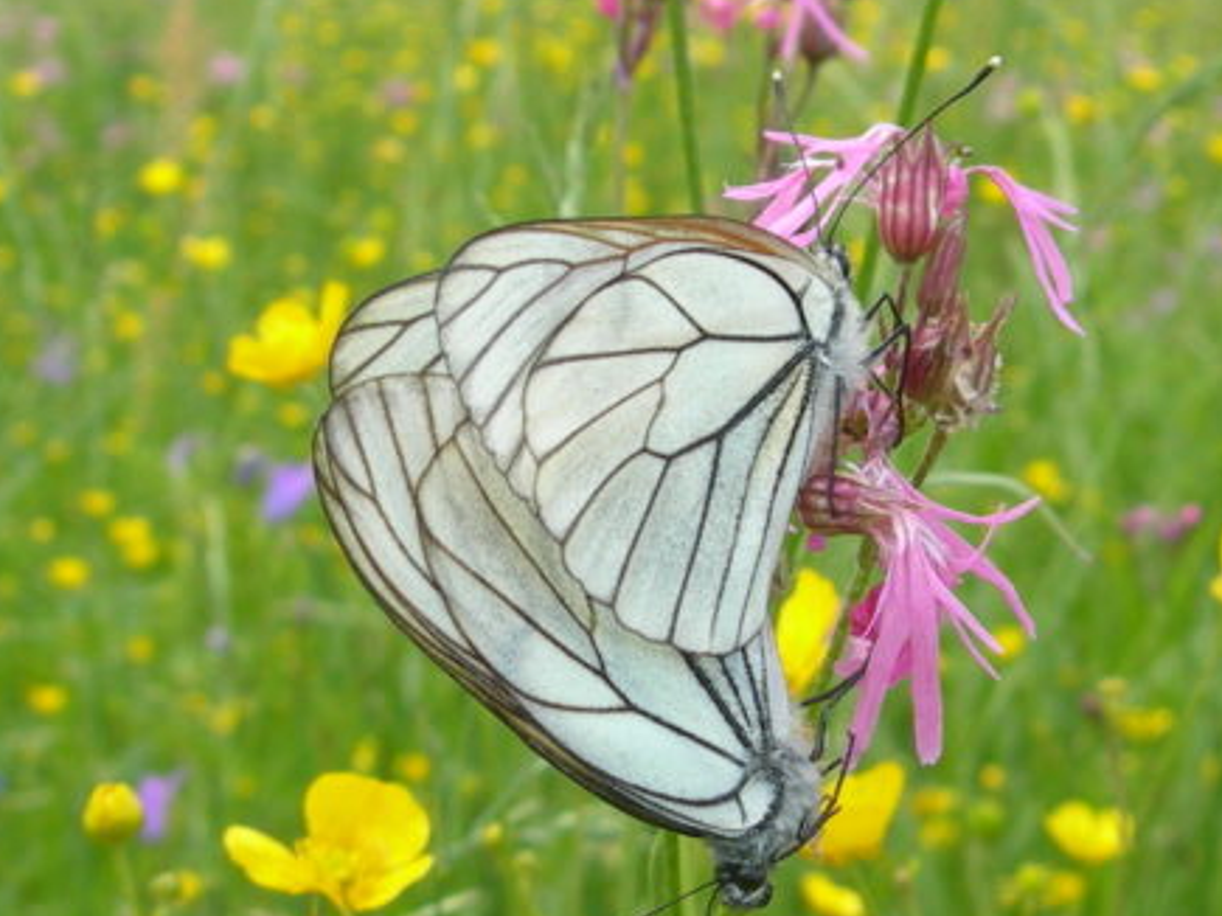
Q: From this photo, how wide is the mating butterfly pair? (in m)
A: 0.035
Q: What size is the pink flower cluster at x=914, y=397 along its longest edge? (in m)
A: 0.045
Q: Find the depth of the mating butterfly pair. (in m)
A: 0.229
